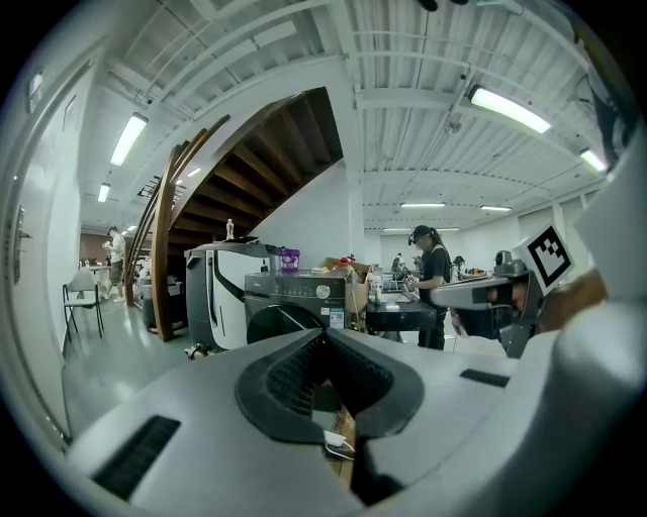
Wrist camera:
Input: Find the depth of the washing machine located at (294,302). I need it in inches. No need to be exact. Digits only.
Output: 29
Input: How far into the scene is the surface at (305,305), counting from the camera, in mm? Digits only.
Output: 720
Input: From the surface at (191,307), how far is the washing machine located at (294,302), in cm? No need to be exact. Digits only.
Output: 102
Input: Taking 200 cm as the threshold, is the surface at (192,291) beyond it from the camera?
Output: No.
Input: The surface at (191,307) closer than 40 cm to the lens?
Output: No.
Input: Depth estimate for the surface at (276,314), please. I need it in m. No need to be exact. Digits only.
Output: 0.72
